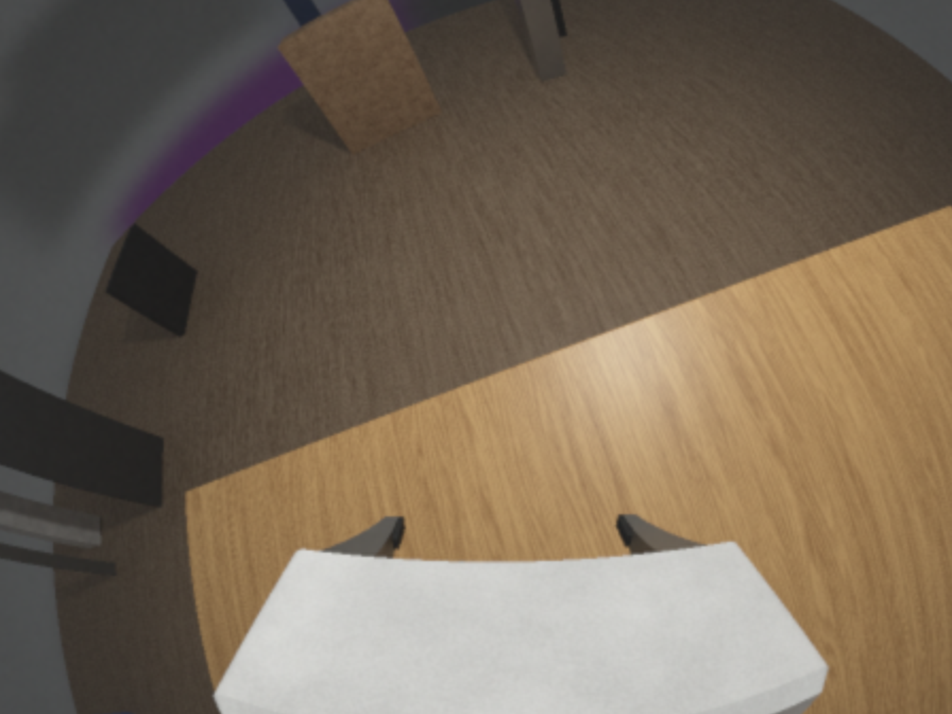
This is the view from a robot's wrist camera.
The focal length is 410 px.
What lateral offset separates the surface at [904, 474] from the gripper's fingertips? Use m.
Looks like 0.348 meters to the right.
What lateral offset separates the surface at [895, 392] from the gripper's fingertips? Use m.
Looks like 0.358 meters to the right.
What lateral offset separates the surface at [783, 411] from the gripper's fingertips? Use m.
Looks like 0.229 meters to the right.
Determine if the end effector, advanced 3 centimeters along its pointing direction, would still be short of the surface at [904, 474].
Yes.
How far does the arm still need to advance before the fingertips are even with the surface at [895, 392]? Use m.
Approximately 0.087 meters.
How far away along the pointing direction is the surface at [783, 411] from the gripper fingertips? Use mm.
116 millimeters ahead.
